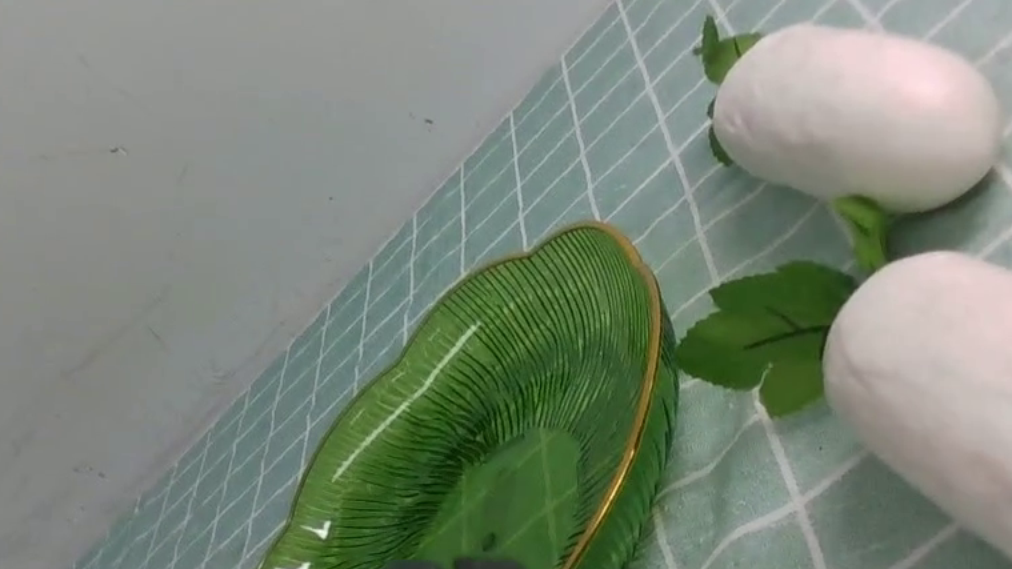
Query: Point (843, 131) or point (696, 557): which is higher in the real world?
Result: point (843, 131)
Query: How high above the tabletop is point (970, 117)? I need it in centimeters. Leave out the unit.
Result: 2.3
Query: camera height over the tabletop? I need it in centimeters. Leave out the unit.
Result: 22.7
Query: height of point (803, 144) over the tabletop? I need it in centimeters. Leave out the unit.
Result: 4.0
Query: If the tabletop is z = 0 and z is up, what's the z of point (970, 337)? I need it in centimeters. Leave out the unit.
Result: 4.9
